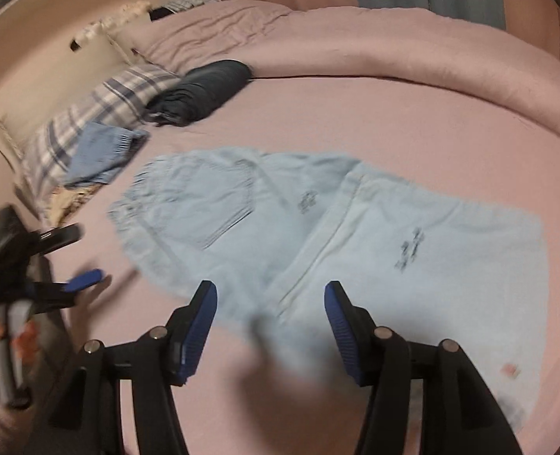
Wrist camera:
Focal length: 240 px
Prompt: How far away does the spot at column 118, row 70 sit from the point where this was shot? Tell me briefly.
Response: Estimated at 0.664 m.

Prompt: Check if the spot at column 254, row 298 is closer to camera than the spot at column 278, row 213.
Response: Yes

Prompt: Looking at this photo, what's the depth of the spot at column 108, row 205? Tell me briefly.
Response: Roughly 0.363 m.

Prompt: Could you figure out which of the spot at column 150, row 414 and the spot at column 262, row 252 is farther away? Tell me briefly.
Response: I think the spot at column 262, row 252.

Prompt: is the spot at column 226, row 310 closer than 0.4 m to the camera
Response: Yes

